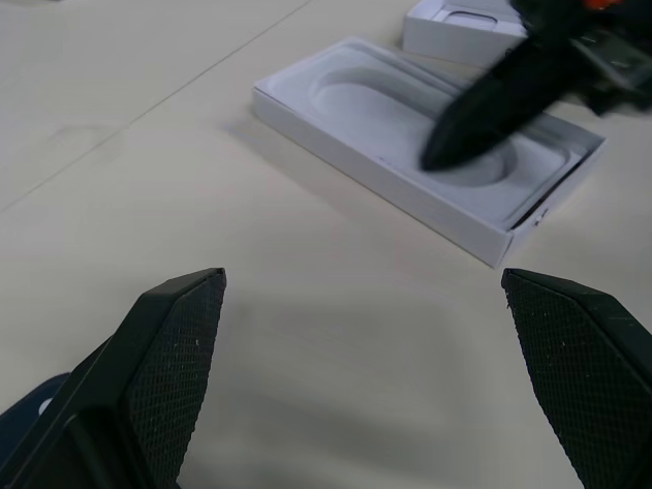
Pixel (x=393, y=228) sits 192 millimetres from the camera.
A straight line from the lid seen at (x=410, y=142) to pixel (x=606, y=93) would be 97 millimetres long.
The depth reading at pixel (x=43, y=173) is 234 millimetres.
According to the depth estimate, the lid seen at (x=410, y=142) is 221 millimetres from the camera.
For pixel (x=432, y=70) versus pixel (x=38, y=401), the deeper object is pixel (x=432, y=70).
